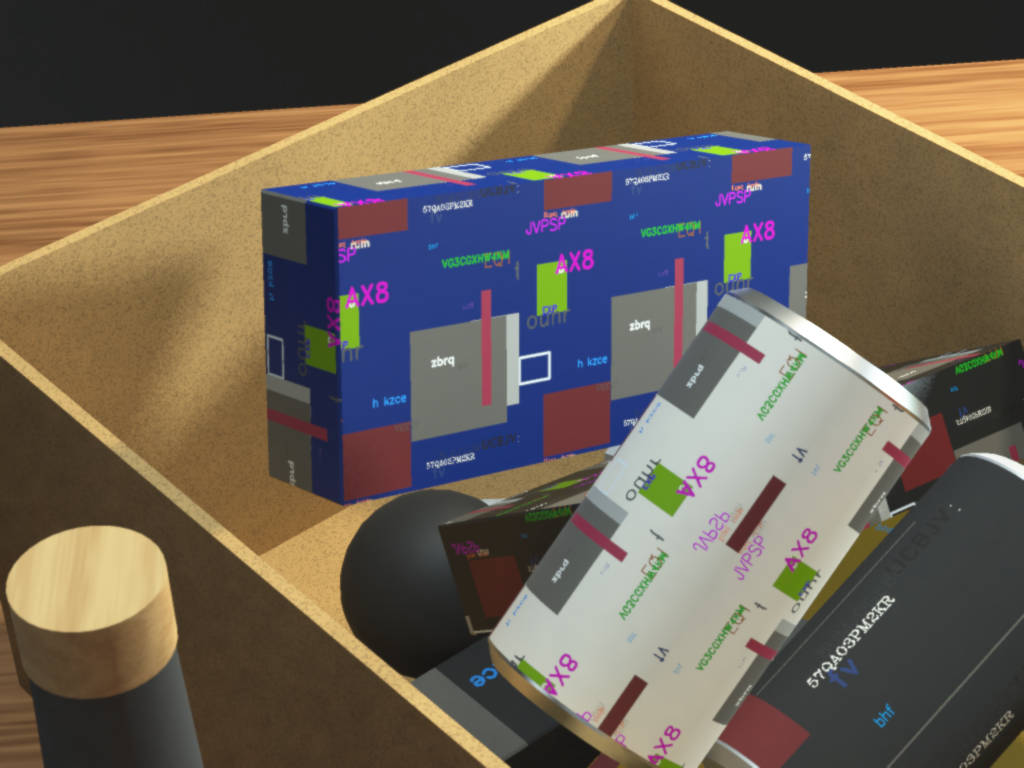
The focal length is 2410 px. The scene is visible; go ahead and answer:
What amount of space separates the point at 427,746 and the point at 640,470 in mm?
90

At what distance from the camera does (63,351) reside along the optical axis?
2.631 feet

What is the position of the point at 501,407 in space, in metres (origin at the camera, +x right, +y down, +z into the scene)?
(-0.003, 0.007, 0.707)

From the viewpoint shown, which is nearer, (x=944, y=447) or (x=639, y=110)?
(x=944, y=447)

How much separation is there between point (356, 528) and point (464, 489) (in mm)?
46

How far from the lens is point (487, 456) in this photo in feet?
2.320

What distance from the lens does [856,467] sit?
24.48 inches

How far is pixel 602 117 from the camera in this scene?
927mm

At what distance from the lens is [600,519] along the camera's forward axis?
2.072 ft

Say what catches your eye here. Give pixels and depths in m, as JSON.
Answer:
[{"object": "box", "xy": [508, 302], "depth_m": 0.701}]

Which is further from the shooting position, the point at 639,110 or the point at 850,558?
the point at 639,110

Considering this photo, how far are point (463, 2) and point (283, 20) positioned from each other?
0.751 feet

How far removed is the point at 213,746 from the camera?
734mm

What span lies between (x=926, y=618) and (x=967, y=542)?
2.6 cm

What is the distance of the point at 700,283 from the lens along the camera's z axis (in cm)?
74.7

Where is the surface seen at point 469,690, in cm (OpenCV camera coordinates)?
(-1.4, 10.1, 79.5)

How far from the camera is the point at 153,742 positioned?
463 mm

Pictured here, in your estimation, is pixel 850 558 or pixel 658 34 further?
pixel 658 34
